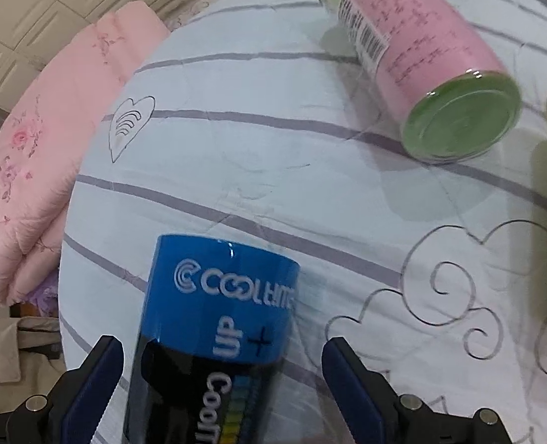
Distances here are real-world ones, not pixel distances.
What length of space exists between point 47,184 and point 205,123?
0.612 m

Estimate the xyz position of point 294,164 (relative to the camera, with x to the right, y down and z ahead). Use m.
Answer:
(0.012, -0.032, 0.170)

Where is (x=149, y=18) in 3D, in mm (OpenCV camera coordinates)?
(-401, -763, 873)

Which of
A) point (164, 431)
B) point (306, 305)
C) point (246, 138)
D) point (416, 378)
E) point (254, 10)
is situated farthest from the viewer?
point (254, 10)

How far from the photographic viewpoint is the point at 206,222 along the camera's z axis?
17.9cm

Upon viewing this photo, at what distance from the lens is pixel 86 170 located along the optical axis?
0.254m

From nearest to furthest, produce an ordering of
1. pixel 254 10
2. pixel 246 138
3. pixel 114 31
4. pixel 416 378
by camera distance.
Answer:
pixel 416 378 < pixel 246 138 < pixel 254 10 < pixel 114 31

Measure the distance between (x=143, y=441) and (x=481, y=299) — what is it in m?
0.155

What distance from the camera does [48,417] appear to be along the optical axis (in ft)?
0.170

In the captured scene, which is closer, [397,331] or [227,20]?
[397,331]

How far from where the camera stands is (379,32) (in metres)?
0.113

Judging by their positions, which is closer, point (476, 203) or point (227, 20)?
point (476, 203)

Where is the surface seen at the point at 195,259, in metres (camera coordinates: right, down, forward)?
(-0.027, 0.013, 0.103)

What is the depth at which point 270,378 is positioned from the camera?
0.360ft

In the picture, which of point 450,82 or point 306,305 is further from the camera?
point 306,305

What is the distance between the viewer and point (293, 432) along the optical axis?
123mm

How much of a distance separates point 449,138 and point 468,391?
0.111m

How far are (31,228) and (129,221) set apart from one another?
0.648 meters

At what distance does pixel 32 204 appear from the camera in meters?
0.585

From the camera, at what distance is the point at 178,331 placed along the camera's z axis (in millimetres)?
97

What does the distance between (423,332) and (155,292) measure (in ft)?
0.377

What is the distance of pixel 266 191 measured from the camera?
0.561 ft

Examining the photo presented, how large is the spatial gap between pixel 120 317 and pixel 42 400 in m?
0.134
